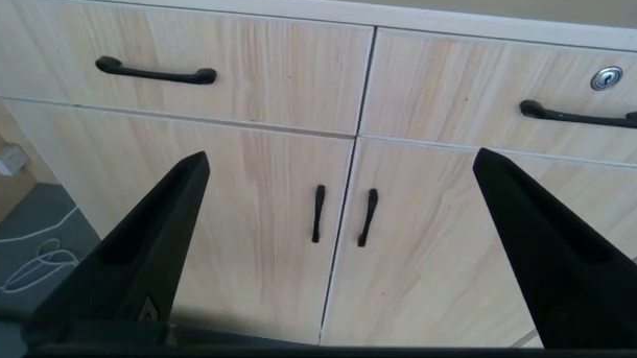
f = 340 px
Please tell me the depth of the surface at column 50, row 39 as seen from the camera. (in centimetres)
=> 35.8 centimeters
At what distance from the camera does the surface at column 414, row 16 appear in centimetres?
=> 32.0 centimeters
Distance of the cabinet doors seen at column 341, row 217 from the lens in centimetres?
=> 58.7 centimeters
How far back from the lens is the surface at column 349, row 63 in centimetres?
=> 36.1 centimeters
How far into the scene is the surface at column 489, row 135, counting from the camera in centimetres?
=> 43.8 centimeters
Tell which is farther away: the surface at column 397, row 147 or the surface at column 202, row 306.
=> The surface at column 202, row 306
